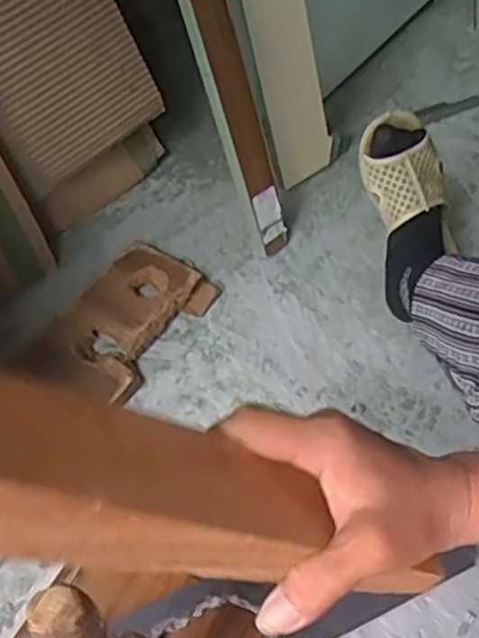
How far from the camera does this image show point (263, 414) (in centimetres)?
30.6

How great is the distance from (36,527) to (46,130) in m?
0.691

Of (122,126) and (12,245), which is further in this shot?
(122,126)

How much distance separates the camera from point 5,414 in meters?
0.230

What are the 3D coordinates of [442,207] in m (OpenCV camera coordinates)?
(0.227, -0.125, 0.764)

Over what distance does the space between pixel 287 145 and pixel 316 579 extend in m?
0.717

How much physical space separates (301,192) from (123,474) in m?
0.736

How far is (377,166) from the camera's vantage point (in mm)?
729

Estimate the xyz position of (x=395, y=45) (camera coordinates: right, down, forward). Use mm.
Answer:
(251, -437, 1111)

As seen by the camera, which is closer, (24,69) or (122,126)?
(24,69)

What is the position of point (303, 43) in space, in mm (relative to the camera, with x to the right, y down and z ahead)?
(81, -341, 871)

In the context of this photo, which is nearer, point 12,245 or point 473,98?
point 12,245

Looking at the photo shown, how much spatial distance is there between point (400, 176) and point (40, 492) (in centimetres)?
59.5

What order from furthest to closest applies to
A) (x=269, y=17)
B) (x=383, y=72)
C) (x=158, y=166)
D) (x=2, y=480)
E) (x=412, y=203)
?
1. (x=383, y=72)
2. (x=158, y=166)
3. (x=269, y=17)
4. (x=412, y=203)
5. (x=2, y=480)

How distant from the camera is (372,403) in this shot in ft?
2.430

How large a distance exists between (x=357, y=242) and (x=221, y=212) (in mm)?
185

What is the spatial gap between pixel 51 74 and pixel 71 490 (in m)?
0.704

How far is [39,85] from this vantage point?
32.16 inches

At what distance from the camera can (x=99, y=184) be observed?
36.17 inches

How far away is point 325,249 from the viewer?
871 mm

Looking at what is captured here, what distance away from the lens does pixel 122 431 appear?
0.262 metres

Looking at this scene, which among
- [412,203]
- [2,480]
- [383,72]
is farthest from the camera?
[383,72]

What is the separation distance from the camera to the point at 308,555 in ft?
0.930
